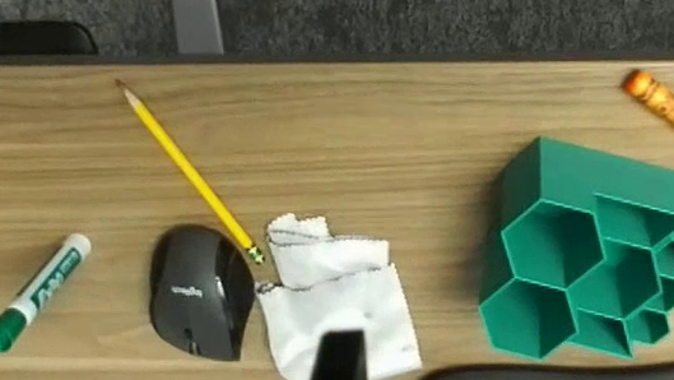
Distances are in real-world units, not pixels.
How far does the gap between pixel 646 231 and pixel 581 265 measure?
1.85 inches

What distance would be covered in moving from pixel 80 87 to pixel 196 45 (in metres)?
0.80

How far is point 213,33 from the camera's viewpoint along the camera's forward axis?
1.41 m

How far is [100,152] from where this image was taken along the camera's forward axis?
0.66 metres

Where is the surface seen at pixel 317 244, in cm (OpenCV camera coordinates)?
(-1.2, 3.8, 65.0)

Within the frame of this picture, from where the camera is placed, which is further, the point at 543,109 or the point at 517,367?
the point at 517,367

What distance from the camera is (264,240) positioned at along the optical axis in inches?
26.10

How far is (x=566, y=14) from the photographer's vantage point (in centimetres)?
127.5

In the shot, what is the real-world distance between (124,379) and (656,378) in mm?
405

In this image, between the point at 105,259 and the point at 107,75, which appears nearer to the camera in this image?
the point at 107,75

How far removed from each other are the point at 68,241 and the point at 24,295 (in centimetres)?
5.7

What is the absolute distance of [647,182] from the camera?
546 millimetres

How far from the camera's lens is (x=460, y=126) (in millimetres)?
594

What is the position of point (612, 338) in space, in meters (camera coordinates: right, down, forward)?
(0.171, 0.092, 0.561)

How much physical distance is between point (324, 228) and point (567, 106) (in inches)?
7.32

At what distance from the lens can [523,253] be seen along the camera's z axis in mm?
531

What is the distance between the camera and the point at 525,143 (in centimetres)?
58.8

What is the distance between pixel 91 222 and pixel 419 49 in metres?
0.76

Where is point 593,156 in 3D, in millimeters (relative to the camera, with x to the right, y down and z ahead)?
(158, -21, 564)

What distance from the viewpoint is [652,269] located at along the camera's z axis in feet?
1.71
